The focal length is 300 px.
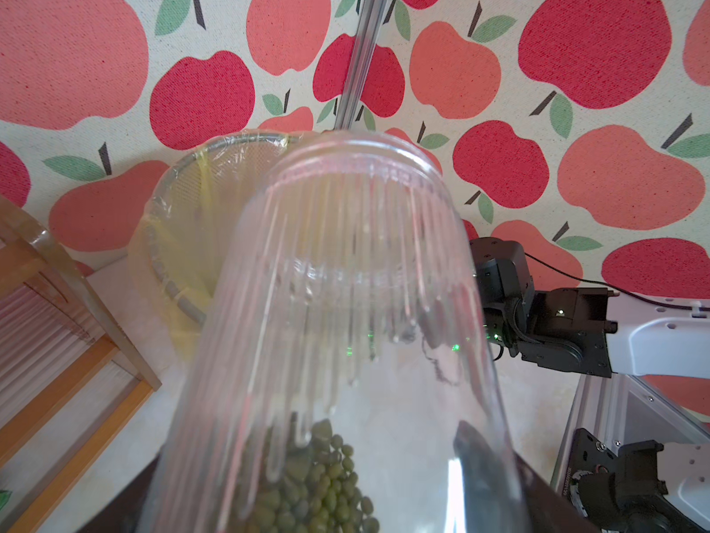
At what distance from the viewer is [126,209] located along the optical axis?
450mm

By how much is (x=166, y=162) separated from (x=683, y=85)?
0.750 meters

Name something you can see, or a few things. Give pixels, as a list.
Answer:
- mung beans [315,480]
- wide ribbed jar [344,300]

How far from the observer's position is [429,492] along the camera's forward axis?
0.055 meters

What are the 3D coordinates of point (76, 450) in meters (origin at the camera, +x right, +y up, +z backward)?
(-0.326, -0.202, -0.330)

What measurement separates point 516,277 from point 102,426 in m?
0.487

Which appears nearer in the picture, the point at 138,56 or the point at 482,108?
the point at 138,56

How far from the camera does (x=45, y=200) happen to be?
354 millimetres

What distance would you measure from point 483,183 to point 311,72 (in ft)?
1.378

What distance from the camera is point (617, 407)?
60.2cm

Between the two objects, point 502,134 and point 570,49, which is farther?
point 502,134

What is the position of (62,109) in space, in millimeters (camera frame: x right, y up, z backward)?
(-338, 169, -318)

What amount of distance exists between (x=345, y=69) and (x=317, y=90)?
93mm

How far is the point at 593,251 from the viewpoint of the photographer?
23.37 inches

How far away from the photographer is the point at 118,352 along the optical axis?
26.7cm

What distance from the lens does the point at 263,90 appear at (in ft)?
1.742

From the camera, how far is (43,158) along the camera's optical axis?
32.9cm

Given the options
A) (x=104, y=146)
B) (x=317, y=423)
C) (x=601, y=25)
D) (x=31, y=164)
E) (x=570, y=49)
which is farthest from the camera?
(x=570, y=49)
